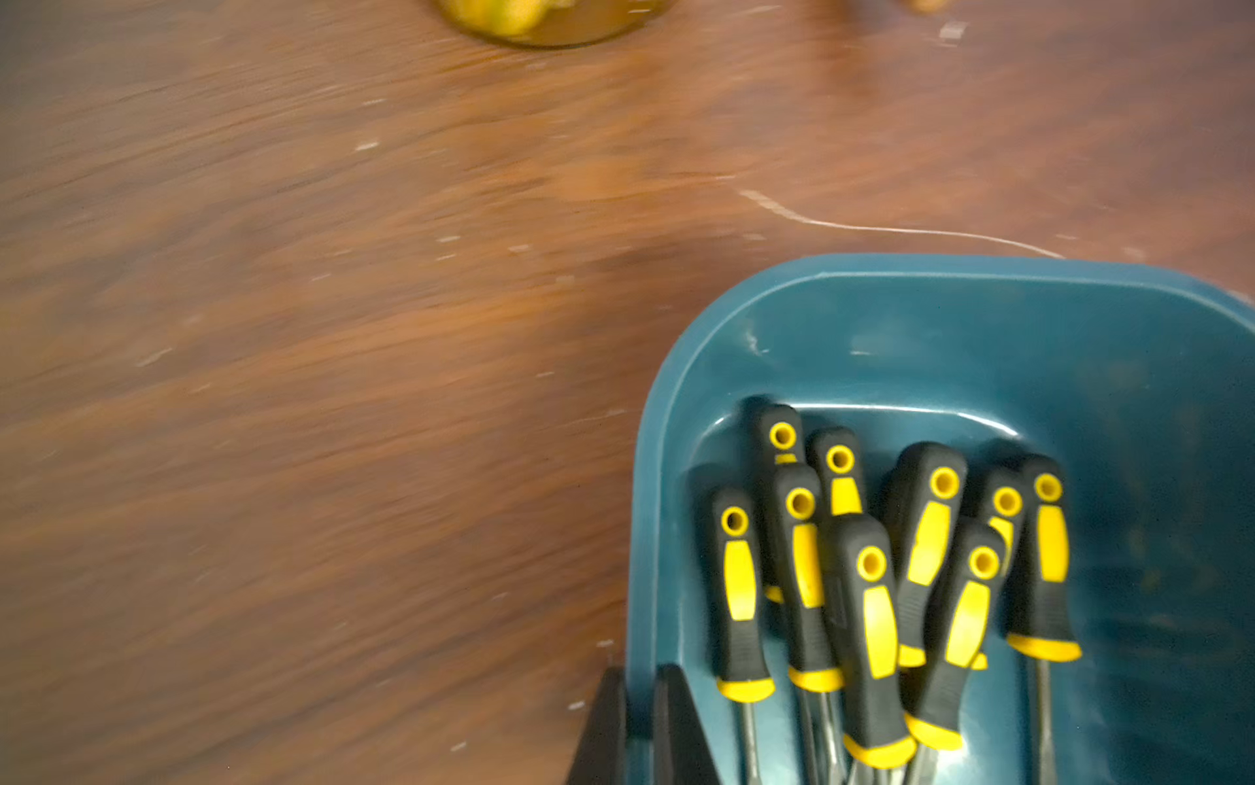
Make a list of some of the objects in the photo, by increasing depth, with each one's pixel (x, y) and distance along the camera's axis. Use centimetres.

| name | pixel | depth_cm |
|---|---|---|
| black yellow screwdriver | [855, 549] | 11.8 |
| black yellow screwdriver | [968, 587] | 12.6 |
| black yellow screwdriver | [923, 493] | 12.9 |
| black yellow screwdriver | [744, 678] | 13.0 |
| black yellow screwdriver | [790, 505] | 13.0 |
| black yellow screwdriver | [1039, 627] | 13.3 |
| black yellow screwdriver | [995, 500] | 13.6 |
| black yellow screwdriver | [778, 427] | 14.1 |
| black yellow screwdriver | [835, 454] | 14.1 |

